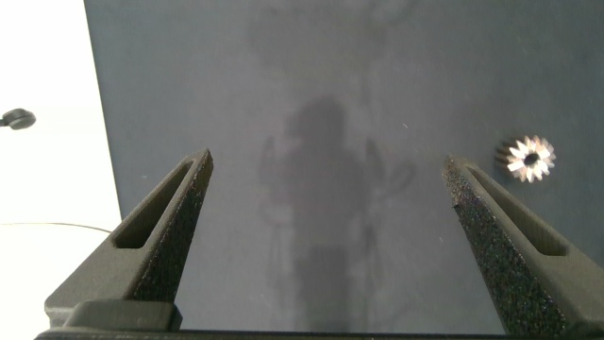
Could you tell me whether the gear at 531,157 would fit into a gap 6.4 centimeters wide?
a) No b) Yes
b
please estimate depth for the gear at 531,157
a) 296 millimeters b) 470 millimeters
a
